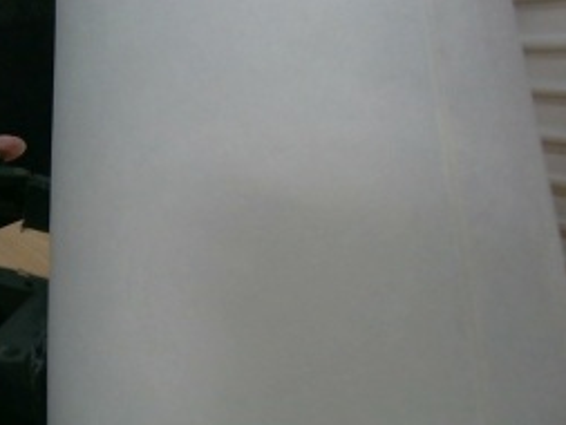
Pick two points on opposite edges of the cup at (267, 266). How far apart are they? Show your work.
Physical span ≈ 7.4 cm
Opposite edges: (52, 266), (564, 266)
Span in pixels = 564 − 52 = 512 px
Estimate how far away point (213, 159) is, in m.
0.061
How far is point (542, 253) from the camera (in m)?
0.066
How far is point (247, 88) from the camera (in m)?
0.061
